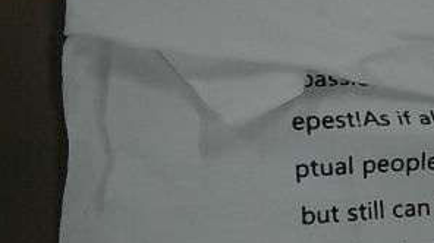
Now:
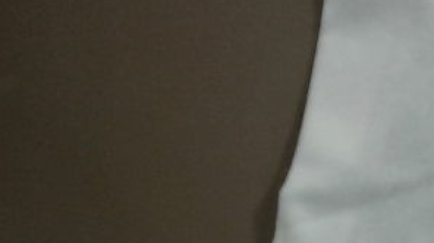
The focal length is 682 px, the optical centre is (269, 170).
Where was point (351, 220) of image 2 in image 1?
out of view
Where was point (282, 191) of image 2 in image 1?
out of view
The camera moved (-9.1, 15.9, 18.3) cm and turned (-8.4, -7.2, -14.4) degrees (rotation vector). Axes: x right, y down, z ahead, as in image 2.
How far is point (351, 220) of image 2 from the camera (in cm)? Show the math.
Same point in image 1: out of view, so can't triangulate
Depth ≈ 14.3 cm
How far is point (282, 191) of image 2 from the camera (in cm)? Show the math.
Same point in image 1: out of view, so can't triangulate
Depth ≈ 14.2 cm
